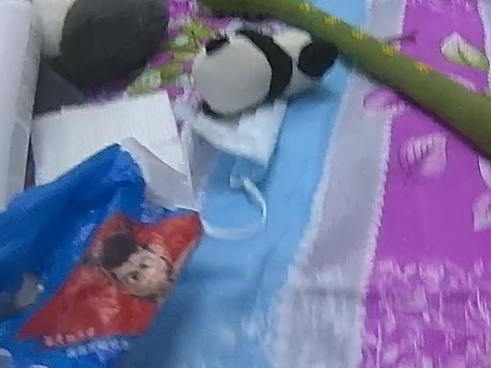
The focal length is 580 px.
**Question:** Depth to the small panda plush seen at <244, 69>, please. [metres] Tell me briefly.
**Answer:** Looks like 0.405 m.

**Question:** I'd like the real length of the small panda plush seen at <244, 69>, please. [metres] Tell me briefly.
**Answer:** About 0.102 m, I think.

